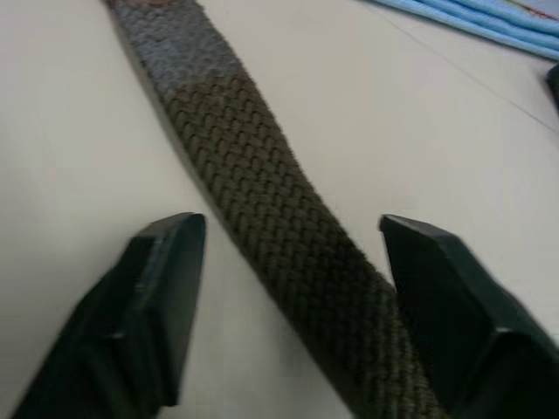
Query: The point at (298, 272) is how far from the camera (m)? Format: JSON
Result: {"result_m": 0.090}
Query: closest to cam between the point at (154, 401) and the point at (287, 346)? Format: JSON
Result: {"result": "point at (154, 401)"}
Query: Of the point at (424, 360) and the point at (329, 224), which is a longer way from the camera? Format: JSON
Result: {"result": "point at (329, 224)"}
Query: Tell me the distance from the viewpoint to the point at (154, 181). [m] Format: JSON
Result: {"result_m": 0.110}
